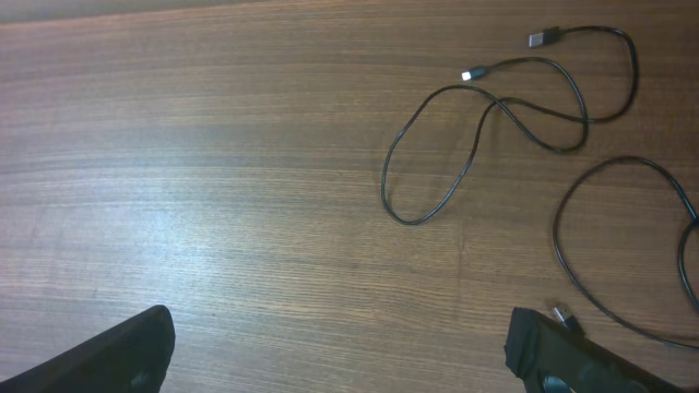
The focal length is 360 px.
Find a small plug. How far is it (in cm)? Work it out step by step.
Pixel: (547, 37)
Endpoints: (529, 42), (561, 31)
Size in the image = sqrt((561 - 529)**2 + (42 - 31)**2) = 34 px
Physical size ~ 3.6 cm
Depth = focal length * physical size / size in the image = 360 * 3.6 / 34 = 38.1 cm
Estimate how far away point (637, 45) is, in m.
0.366
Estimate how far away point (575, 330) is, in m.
0.297
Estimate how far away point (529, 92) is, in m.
0.370
